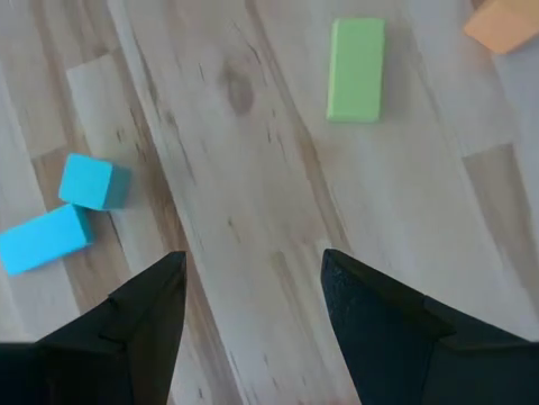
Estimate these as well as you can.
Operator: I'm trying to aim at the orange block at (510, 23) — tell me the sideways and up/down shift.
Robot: Go 14.8 cm right and 8.3 cm up.
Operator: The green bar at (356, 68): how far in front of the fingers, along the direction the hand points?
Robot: 13.9 cm from the fingertips.
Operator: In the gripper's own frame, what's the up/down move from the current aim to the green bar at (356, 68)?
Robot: Target offset 5.9 cm up.
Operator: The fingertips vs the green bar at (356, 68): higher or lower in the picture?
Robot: In the picture, the fingertips appear lower than the green bar at (356, 68).
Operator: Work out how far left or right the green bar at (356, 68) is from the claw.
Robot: 6.8 cm right or so.
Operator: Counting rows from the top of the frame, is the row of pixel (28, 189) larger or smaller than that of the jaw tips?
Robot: The row number is smaller for pixel (28, 189).
